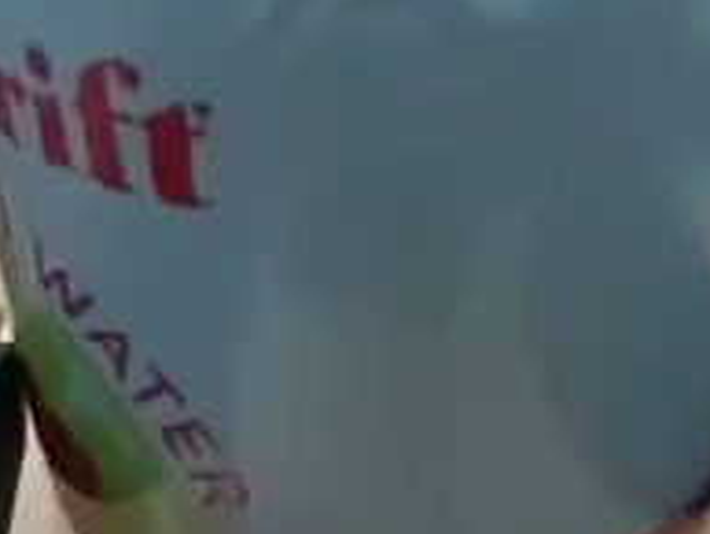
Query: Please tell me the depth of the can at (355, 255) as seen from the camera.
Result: 6.6 cm, roughly.
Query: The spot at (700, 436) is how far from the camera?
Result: Roughly 8.5 cm from the viewpoint.
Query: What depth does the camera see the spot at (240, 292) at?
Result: 6.9 cm, roughly.
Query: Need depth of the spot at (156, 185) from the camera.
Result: Estimated at 6.7 cm.
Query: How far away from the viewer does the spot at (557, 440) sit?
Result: That's 7.6 cm.
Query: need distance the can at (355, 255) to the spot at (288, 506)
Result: My estimate is 1.9 cm.
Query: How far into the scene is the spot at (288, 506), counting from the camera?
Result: Depth: 7.7 cm.
